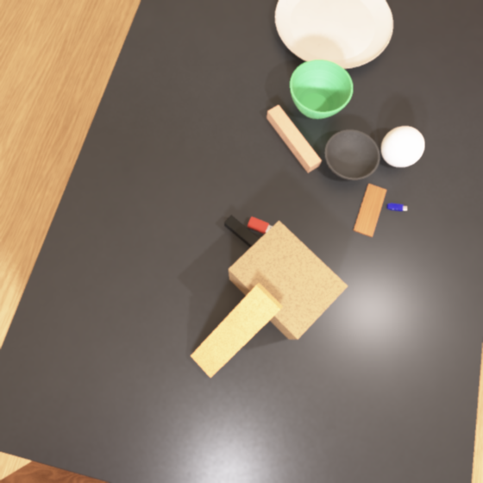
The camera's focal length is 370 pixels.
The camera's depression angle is 75°.
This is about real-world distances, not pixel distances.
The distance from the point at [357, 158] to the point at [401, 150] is 3.0 inches.
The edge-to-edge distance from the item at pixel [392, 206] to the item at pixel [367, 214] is 0.3 inches.
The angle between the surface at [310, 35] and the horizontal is 0°.
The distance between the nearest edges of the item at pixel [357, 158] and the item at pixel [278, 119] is 0.3 inches.
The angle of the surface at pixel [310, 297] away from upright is 90°.
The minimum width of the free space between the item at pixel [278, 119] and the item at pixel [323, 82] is 0.9 inches.
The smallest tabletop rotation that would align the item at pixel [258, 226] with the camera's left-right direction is 23°.
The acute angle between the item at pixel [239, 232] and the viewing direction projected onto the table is 53°.
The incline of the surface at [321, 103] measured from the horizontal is 0°.
